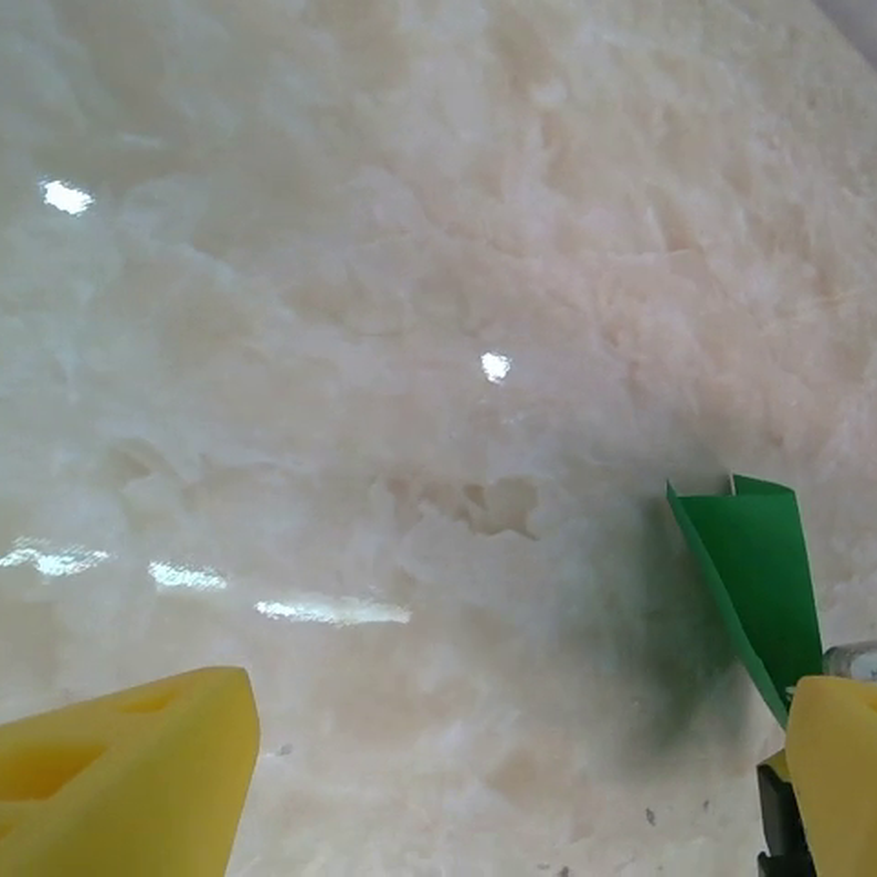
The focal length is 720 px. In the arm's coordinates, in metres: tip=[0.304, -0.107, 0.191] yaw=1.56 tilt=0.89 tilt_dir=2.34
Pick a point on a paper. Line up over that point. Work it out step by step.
Paper: pixel (750, 585)
Spot straight below the gripper: (154, 603)
Error right in the picture ≈ 0.237 m
Error up in the picture ≈ 0.001 m
Picture right, in the arm's axes = (cos(yaw), sin(yaw)) = (cos(1.56), sin(1.56)) = (0.011, 1.000)
Picture up, in the arm's axes = (-sin(yaw), cos(yaw)) = (-1.000, 0.011)
Move = error right × picture right + error up × picture up = 0.237 × (0.011, 1.000) + 0.001 × (-1.000, 0.011) = (0.002, 0.237) m
Goal = tip + move = (0.304, -0.107) + (0.002, 0.237) = (0.306, 0.130) m
Distance to move = √(0.002² + 0.237²) = 0.237 m
Already lined up (within 0.02 m)? 0.237 ≥ 0.02, so no
